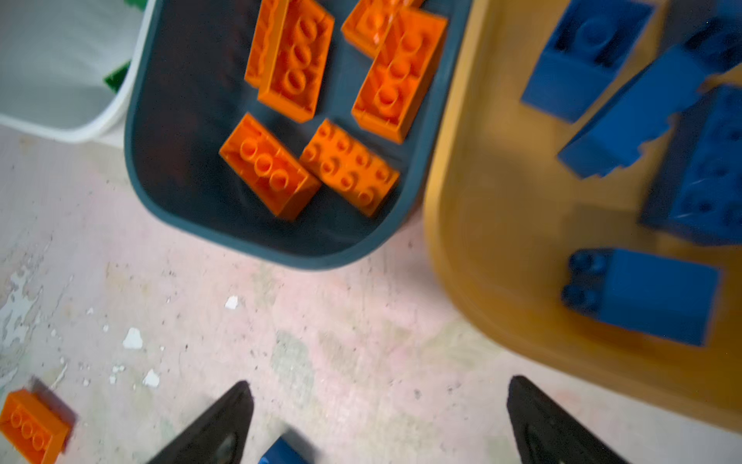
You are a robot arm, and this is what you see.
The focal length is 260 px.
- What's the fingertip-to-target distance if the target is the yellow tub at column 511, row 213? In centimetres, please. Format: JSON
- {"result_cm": 12.0}
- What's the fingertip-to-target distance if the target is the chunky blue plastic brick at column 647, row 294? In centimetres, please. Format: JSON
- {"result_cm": 12.2}
